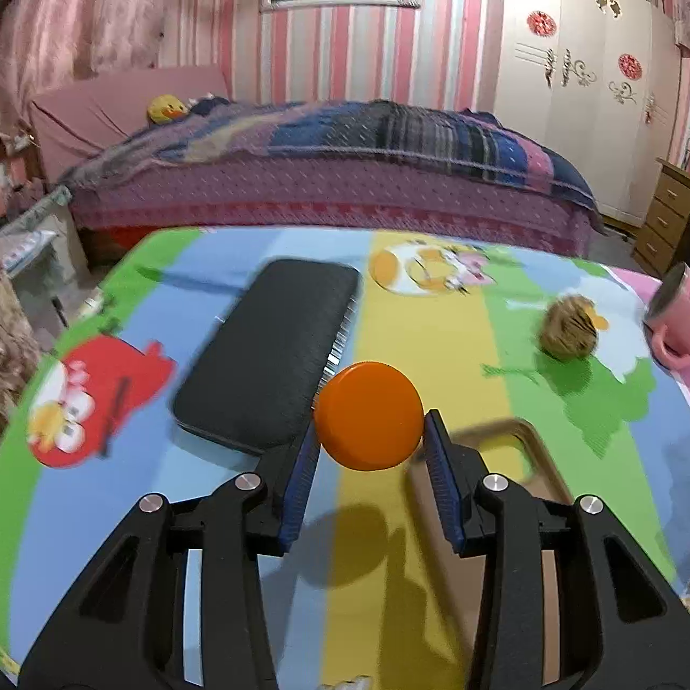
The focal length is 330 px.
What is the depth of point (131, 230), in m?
1.031
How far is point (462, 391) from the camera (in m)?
0.190
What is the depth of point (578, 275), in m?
0.295
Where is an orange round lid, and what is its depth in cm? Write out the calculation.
Location: (368, 413)
Endpoints: (331, 379), (408, 456)
Apparent span = √((408 - 331)² + (456 - 379)²) = 109 px
Physical span ≈ 3.8 cm
Depth = focal length · physical span / apparent span = 330 · 3.8 / 109 = 11.5 cm
